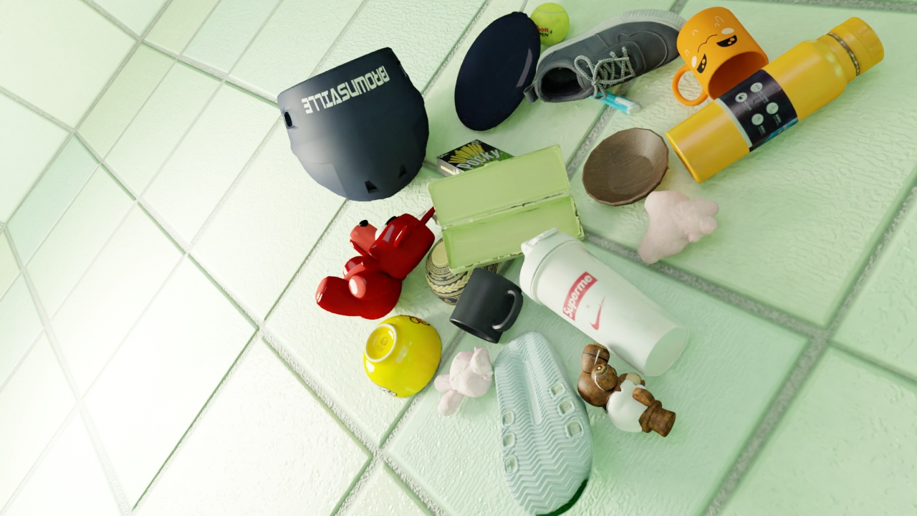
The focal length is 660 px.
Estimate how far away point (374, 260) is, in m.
0.92
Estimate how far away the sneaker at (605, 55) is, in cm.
92.2
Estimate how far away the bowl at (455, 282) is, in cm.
94.5
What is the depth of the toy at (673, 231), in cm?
77.3
